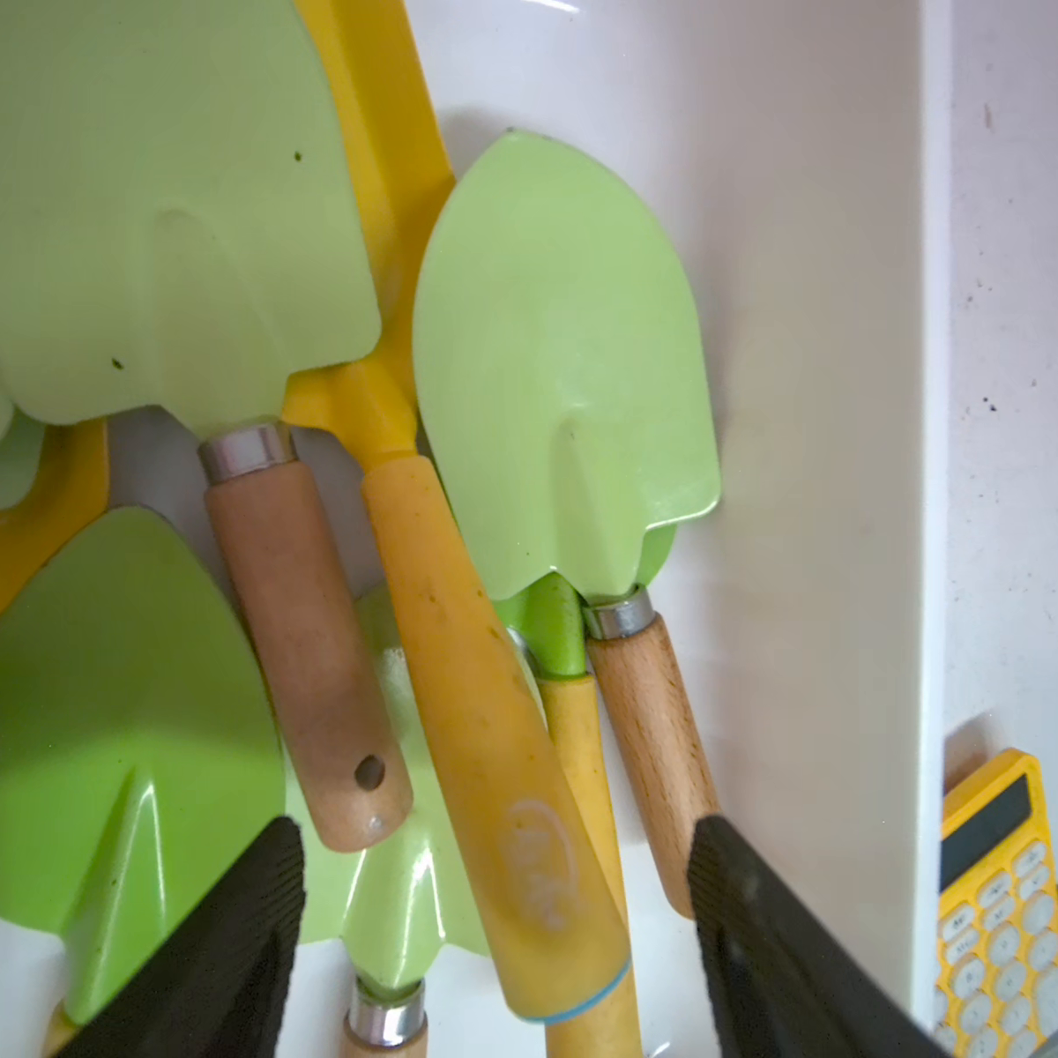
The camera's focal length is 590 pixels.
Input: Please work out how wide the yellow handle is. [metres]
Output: 0.022 m
